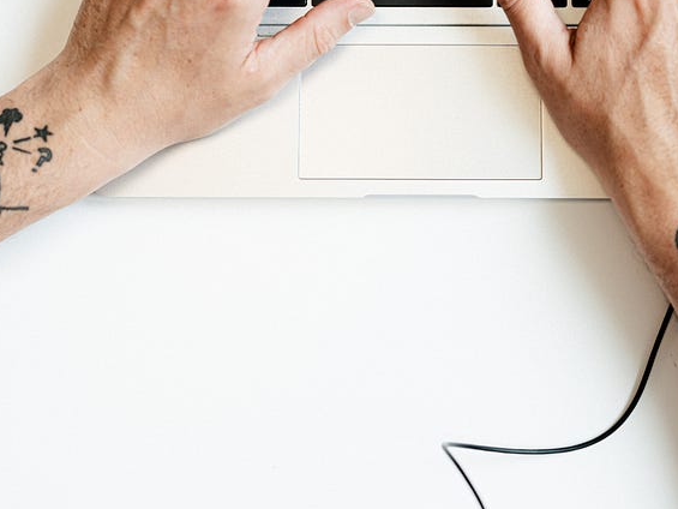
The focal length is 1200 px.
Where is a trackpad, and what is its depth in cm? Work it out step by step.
Position in the image: (421, 114)
Endpoints: (300, 117), (539, 114)
Size in the image = sqrt((539 - 300)^2 + (117 - 114)^2) = 239 px
Actual size ≈ 12.2 cm
Depth = focal length * actual size / size in the image = 1200 * 12.2 / 239 = 61.3 cm
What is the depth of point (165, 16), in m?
0.604
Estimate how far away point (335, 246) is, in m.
0.631
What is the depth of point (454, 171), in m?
0.613
